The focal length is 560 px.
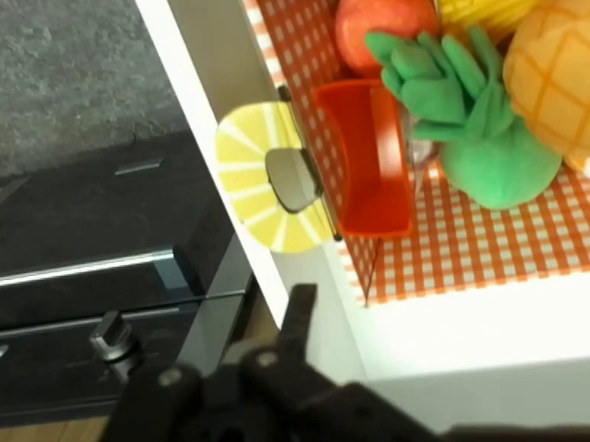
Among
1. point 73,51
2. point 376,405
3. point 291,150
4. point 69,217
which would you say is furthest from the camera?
point 73,51

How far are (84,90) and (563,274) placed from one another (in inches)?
43.34

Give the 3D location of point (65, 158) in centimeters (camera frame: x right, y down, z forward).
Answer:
(-49.3, -13.5, 127.9)

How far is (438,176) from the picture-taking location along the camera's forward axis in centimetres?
36.3

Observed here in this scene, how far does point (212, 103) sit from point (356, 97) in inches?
2.83

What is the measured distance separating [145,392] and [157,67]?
3.601ft

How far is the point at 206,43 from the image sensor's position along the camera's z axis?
26.9cm

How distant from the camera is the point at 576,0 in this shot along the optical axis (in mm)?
209

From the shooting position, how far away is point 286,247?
0.954ft

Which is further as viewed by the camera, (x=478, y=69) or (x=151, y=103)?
(x=151, y=103)

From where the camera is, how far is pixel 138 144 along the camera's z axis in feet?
3.84

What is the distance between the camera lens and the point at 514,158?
284 mm

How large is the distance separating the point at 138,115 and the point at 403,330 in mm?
888

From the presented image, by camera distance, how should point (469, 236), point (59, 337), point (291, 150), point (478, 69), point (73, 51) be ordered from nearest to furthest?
point (478, 69) < point (291, 150) < point (469, 236) < point (59, 337) < point (73, 51)

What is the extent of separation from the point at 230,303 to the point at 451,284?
356mm

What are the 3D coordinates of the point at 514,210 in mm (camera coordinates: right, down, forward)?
(129, -6, 317)

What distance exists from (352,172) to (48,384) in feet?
1.42

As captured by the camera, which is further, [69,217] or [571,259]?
[69,217]

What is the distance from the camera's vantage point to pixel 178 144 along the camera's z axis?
108.6 cm

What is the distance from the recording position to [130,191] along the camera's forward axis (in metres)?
0.89

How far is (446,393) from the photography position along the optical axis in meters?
0.46

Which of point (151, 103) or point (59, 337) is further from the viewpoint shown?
point (151, 103)

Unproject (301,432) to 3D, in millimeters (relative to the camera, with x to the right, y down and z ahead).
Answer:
(1, 36, 95)
